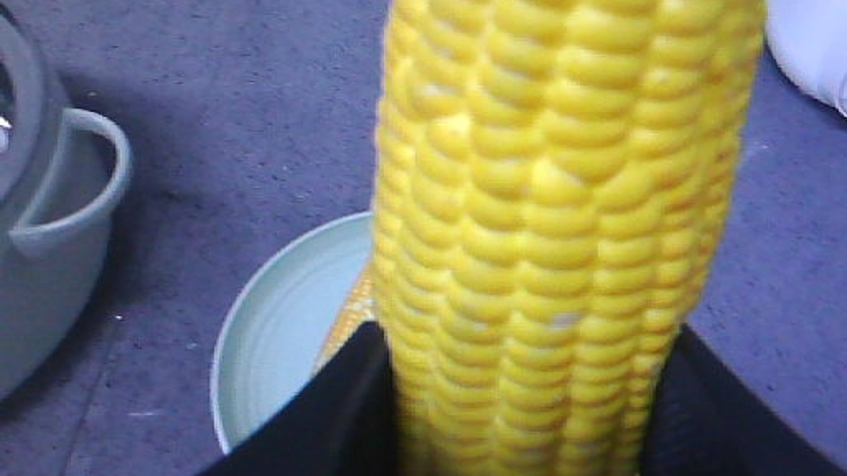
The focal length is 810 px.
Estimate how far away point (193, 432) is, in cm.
40.4
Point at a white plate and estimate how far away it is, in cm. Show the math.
Pixel: (276, 326)
Endpoints: (221, 444), (326, 225)
Size in pixels = √((326 - 221)² + (444 - 225)²) = 243 px
Real size ≈ 13.0 cm
Distance = focal length · real size / size in pixels = 810 · 13.0 / 243 = 43.3 cm
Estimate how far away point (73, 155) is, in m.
0.39
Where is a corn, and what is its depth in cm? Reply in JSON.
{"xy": [572, 35], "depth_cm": 8.0}
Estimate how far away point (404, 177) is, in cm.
9.4
